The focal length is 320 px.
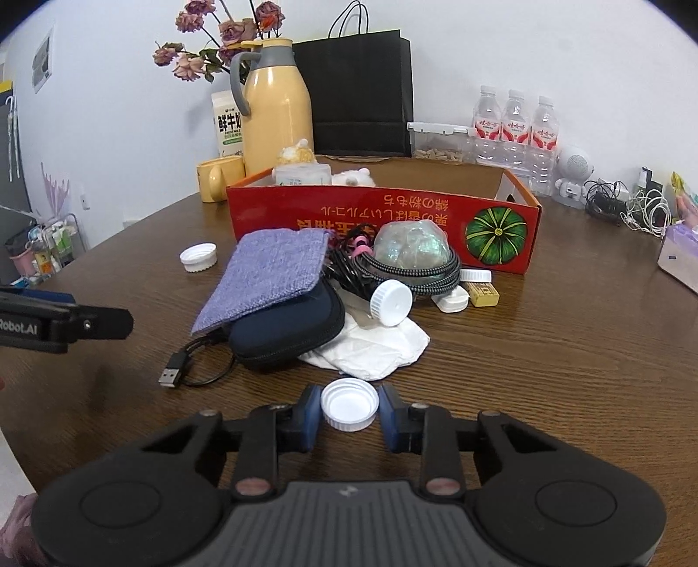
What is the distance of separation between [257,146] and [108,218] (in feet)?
4.002

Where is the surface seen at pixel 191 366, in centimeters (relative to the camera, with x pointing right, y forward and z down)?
(-10.9, 20.3, 3.5)

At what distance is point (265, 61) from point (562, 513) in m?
0.666

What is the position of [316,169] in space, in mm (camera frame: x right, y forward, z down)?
(-35, 322, -156)

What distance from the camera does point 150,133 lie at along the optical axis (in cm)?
86.7

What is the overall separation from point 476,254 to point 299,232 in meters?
0.168

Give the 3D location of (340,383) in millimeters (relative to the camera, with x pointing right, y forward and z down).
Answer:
(-4, 157, 34)

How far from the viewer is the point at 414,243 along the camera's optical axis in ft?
0.776

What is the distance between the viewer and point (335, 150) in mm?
629

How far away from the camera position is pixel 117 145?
943mm

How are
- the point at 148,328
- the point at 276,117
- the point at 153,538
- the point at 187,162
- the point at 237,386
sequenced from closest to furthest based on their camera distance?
the point at 153,538 → the point at 237,386 → the point at 148,328 → the point at 276,117 → the point at 187,162

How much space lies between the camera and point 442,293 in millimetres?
238

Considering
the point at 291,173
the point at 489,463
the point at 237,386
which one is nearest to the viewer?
the point at 489,463

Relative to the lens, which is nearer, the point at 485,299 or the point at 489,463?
the point at 489,463

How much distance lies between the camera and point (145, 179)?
0.992 m

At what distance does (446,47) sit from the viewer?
19.84 inches

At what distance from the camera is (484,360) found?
0.199 meters

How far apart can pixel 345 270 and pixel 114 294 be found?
0.265 m

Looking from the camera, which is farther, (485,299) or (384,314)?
(485,299)

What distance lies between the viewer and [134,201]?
1.076 metres

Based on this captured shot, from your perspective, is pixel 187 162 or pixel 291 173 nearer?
pixel 291 173

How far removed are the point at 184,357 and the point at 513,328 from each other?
9.32 inches

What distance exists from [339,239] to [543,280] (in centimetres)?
20.8
